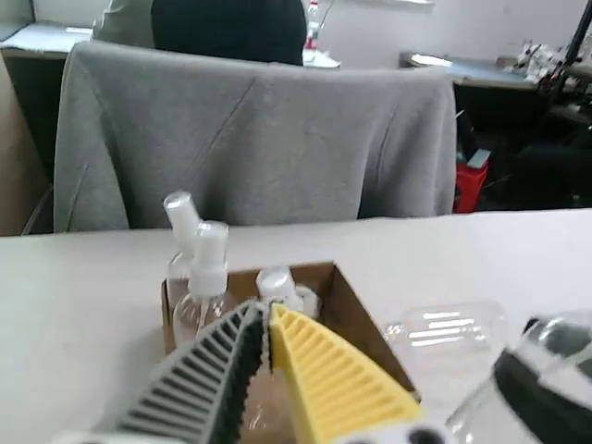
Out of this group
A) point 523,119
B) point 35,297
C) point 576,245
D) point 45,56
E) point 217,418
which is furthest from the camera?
point 523,119

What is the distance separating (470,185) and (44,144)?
1.551 meters

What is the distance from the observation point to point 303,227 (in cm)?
61.2

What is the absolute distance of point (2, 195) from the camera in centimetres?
124.1

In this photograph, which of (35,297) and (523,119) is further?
(523,119)

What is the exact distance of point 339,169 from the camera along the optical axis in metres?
0.593

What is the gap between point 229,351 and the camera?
0.100m

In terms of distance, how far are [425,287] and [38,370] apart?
40.7cm

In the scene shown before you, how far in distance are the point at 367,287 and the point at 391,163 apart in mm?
231

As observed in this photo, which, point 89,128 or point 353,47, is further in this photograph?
point 353,47

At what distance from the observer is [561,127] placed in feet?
6.225

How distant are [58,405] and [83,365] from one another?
0.129 feet

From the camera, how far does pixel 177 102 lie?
0.502 m

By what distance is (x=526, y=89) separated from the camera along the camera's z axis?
201.1cm

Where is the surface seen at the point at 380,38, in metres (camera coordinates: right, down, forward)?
(0.525, -1.163, 2.629)

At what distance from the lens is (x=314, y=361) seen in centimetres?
10.0

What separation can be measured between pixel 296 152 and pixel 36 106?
1263 mm

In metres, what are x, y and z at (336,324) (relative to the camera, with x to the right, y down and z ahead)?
(0.041, 0.105, 0.436)

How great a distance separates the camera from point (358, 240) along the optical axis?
582mm

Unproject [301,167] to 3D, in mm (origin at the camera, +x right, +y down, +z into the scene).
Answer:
(6, -77, 574)

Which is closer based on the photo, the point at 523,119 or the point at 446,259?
the point at 446,259

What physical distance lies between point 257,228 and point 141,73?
9.77 inches

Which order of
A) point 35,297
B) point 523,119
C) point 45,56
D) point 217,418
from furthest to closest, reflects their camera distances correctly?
point 523,119 > point 45,56 > point 35,297 > point 217,418
